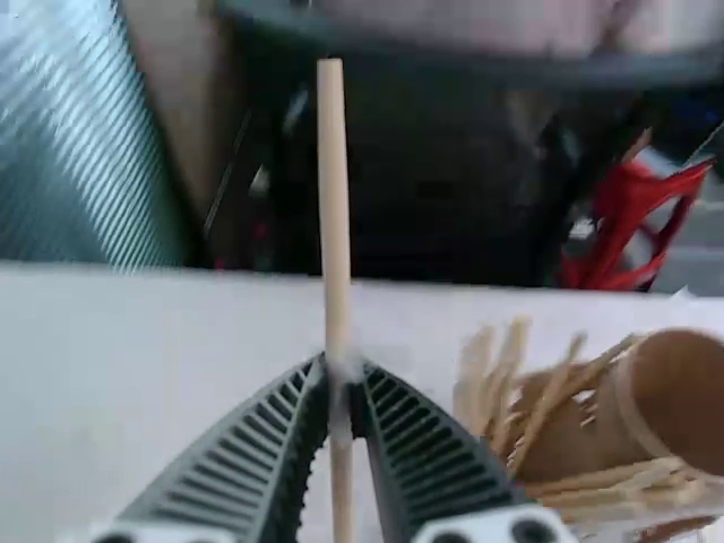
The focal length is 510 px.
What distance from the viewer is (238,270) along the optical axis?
4.310 ft

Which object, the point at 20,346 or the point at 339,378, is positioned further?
the point at 20,346

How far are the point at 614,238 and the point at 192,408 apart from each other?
1.139m

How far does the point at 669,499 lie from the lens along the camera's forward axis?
0.209m

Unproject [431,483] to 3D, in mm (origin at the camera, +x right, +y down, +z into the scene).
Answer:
(12, 37, 89)

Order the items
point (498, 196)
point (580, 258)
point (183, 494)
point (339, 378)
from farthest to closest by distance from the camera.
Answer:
point (580, 258), point (498, 196), point (339, 378), point (183, 494)

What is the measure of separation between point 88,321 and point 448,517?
46.7cm

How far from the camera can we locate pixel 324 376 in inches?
4.84

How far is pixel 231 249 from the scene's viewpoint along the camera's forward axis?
1292 millimetres

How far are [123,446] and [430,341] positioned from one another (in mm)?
265

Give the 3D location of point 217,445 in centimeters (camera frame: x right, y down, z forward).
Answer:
(-2.7, 3.2, 9.5)

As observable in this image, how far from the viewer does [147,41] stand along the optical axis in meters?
0.895

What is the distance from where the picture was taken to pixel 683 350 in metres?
0.247

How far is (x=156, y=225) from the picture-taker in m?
1.079

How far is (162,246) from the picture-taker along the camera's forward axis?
3.643 feet

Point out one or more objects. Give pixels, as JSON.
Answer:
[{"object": "thin pale wooden chopstick", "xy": [332, 192]}]

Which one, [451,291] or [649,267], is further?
[649,267]

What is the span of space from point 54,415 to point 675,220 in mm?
1482
